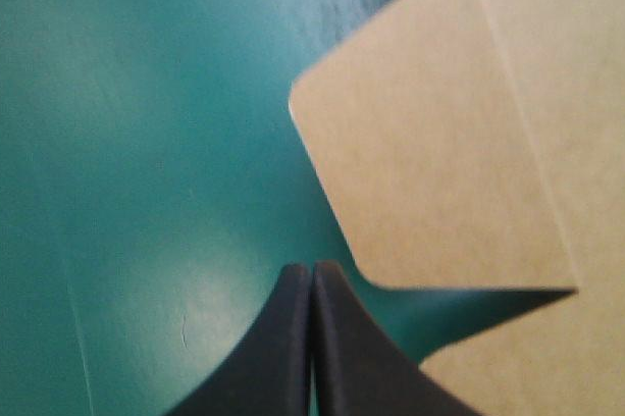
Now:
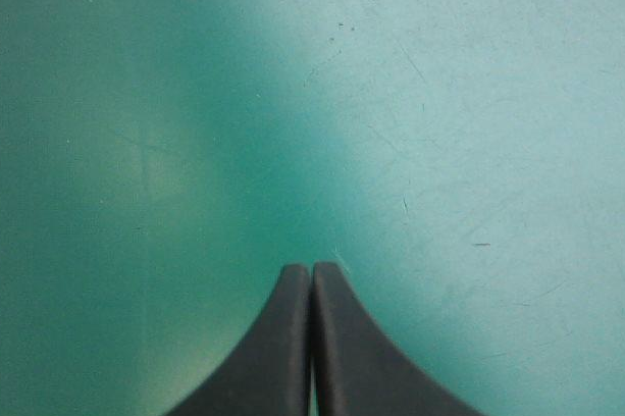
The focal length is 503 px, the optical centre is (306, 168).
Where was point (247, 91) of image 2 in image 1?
[178, 182]
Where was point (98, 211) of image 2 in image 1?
[28, 326]
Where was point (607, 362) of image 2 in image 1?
out of view
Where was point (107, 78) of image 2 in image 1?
[7, 163]
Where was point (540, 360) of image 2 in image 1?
out of view
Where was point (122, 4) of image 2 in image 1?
[7, 63]
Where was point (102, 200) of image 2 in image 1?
[30, 313]
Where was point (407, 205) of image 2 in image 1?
hidden
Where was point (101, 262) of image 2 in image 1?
[43, 382]
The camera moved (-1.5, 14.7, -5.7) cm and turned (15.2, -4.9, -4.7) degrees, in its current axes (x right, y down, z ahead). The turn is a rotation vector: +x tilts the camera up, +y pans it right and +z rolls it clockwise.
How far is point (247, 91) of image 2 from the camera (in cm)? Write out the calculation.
Same point in image 1: (178, 182)
Lens distortion: small
Corrected for the turn = (178, 182) rotated by (-15.2, 4.9, 4.7) degrees = (213, 309)
Parallax in y = 309 - 91 = 218 px
Pixels from centre = 309 - 168 = 141 px
Depth = (focal length * move down - pixels from centre * move ahead) / parallax = (503 * 14.7 - 141 * (-5.7)) / 218 = (7394.1 - (-803.7)) / 218 = 8197.8 / 218 = 37.6 cm
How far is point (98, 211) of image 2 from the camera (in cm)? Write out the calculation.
Same point in image 1: (28, 326)
Lens distortion: small
Corrected for the turn = (28, 326) rotated by (-15.2, 4.9, 4.7) degrees = (34, 453)
Parallax in y = 453 - 211 = 242 px
Pixels from centre = 453 - 168 = 285 px
Depth = (focal length * move down - pixels from centre * move ahead) / parallax = (503 * 14.7 - 285 * (-5.7)) / 242 = (7394.1 - (-1624.5)) / 242 = 9018.6 / 242 = 37.3 cm
